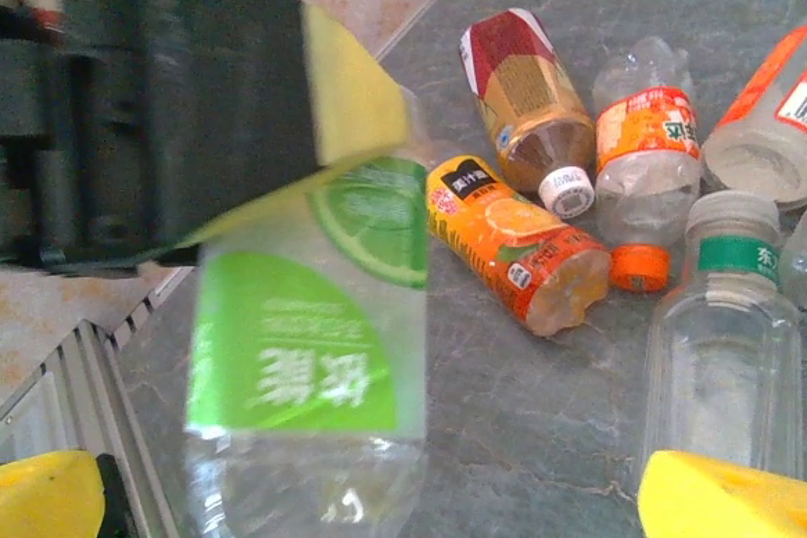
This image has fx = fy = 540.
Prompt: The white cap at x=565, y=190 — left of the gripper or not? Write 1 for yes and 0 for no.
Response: 0

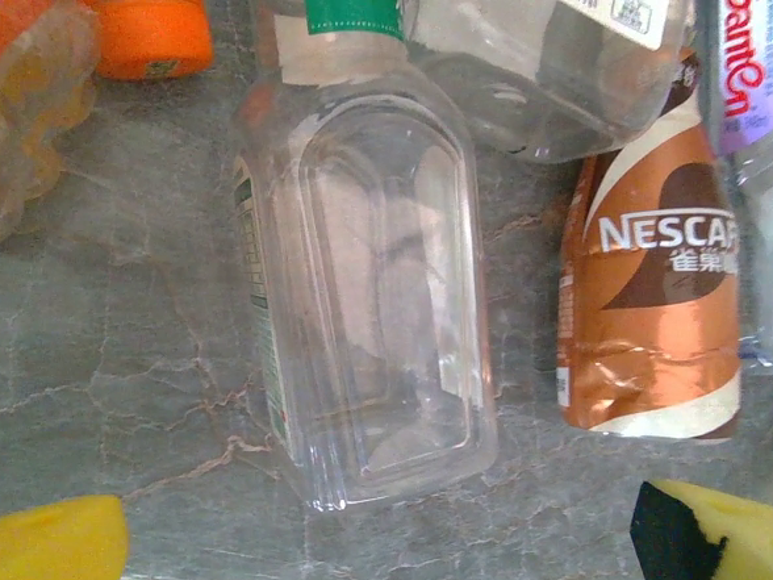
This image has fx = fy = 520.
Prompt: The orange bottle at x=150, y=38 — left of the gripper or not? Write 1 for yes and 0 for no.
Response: 1

